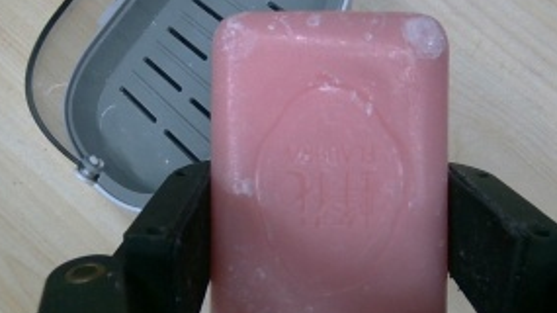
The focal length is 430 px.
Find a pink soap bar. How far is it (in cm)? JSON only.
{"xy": [329, 110], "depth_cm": 8.6}
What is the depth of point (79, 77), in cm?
17.4
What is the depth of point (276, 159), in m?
0.087
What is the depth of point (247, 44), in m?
0.086
